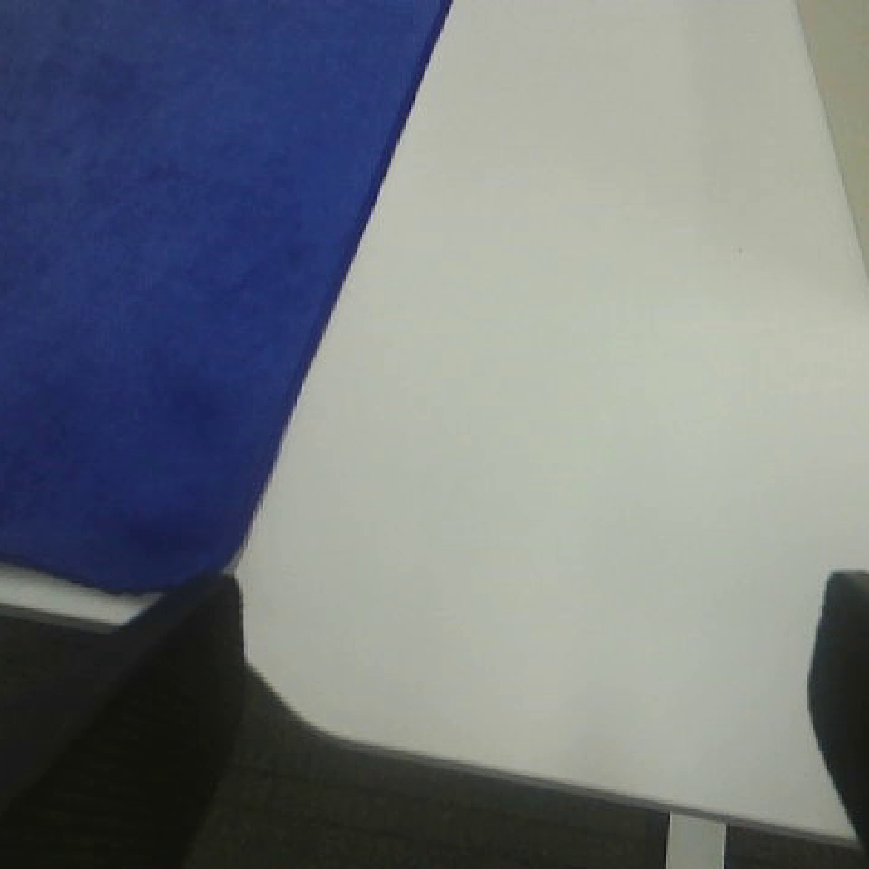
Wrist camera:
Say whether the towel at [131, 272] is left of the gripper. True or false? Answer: true
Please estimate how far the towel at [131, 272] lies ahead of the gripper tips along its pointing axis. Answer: approximately 32.3 cm
